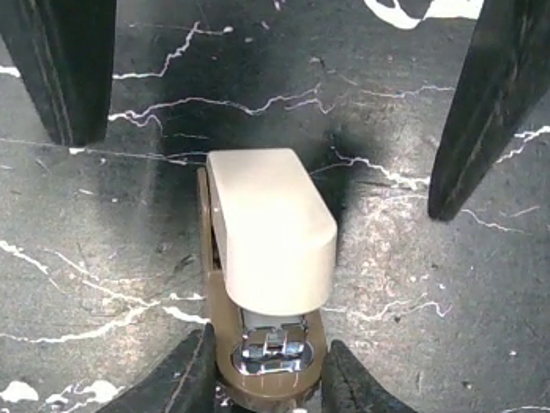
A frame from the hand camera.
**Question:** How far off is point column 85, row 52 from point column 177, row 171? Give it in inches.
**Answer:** I get 2 in.

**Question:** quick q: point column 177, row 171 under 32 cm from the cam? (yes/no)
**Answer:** Yes.

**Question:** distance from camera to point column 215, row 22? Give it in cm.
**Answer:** It's 20 cm away.

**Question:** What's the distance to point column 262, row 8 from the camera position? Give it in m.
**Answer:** 0.20 m, roughly.

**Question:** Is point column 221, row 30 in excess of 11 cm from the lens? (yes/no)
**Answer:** Yes.

